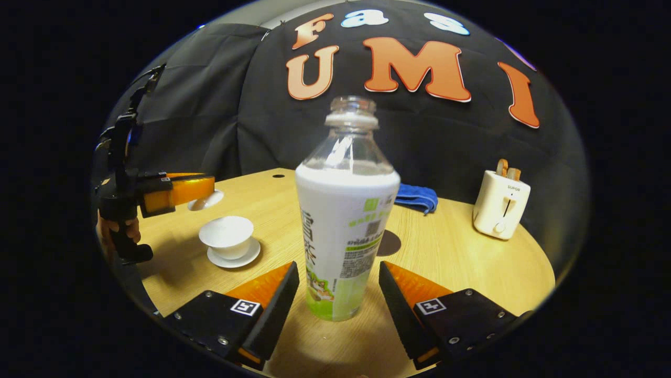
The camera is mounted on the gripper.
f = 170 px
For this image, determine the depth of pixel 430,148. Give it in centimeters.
45 cm.

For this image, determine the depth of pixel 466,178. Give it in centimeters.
42 cm.

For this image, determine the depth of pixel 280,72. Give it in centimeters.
56 cm.

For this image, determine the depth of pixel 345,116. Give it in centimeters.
9 cm.

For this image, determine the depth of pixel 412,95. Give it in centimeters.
40 cm.

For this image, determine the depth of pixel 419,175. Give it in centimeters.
50 cm.

